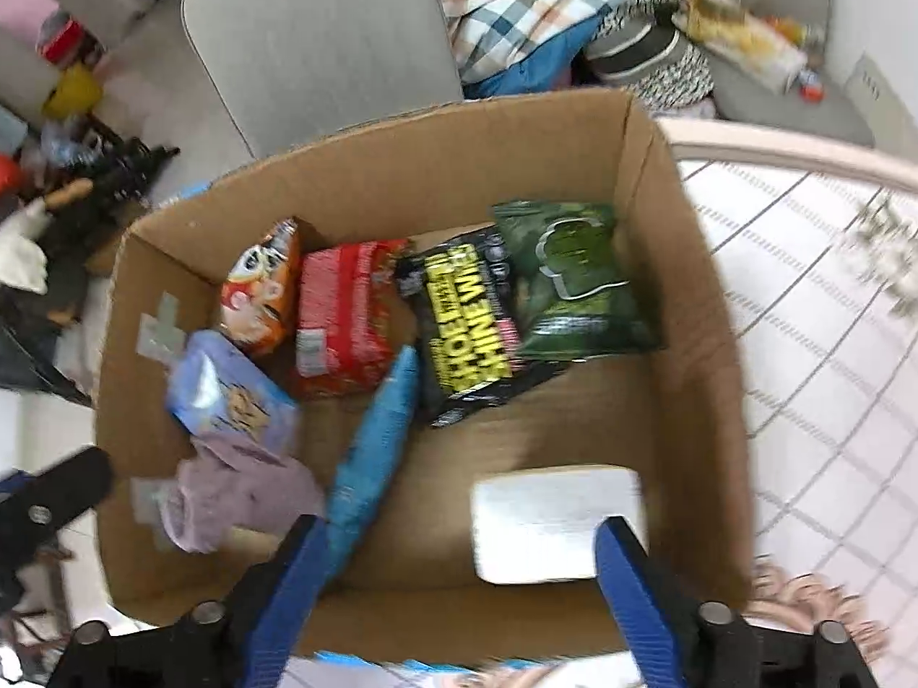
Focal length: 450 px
object length the red pack at 344,347 (m) = 0.098
true distance the cardboard box at 661,415 to the white tissue block at 533,520 (m) = 0.124
the purple cloth/the white tissue block farther from lens = purple cloth
the purple cloth at 236,484 to the green pack at 577,307 dist (m) = 0.194
